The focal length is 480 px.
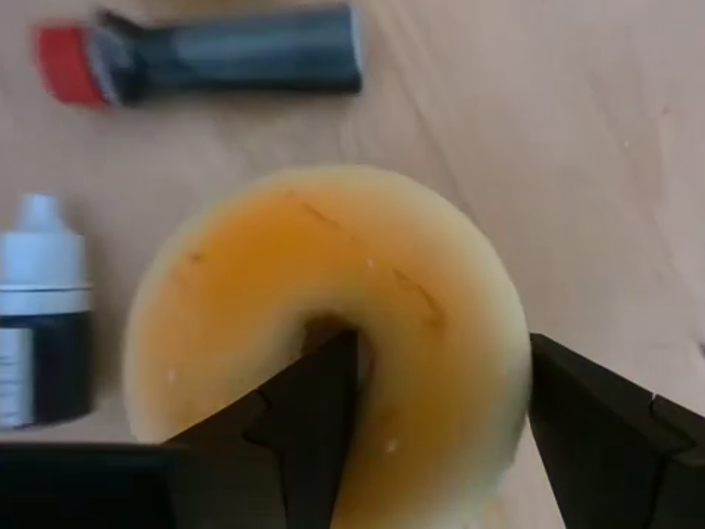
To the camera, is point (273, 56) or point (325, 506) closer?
point (325, 506)

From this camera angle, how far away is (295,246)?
0.090 meters

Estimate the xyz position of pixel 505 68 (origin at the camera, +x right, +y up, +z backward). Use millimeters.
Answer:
(42, 54, -127)

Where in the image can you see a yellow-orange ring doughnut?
(331, 307)

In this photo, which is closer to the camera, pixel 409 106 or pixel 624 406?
pixel 624 406

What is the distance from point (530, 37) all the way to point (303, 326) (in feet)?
0.332

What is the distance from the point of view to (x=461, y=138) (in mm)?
127

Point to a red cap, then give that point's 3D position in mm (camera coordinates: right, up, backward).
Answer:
[68, 65], at (-57, 40, -102)

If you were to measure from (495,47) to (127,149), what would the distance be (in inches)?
3.89

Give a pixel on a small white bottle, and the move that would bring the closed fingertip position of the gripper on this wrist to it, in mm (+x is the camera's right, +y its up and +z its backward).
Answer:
(33, 331), offset (-85, 6, 5)

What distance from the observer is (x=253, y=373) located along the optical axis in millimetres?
91

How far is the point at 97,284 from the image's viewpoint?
12.1cm

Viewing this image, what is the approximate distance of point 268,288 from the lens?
0.296ft

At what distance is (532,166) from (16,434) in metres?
0.148

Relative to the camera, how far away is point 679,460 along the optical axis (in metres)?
0.052

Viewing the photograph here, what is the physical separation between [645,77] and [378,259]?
10.6 cm

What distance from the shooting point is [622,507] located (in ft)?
0.207

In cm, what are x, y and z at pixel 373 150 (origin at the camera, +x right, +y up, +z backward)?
(0.6, 3.0, -12.5)

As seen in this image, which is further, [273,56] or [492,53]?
[492,53]

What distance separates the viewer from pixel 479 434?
8.4 centimetres
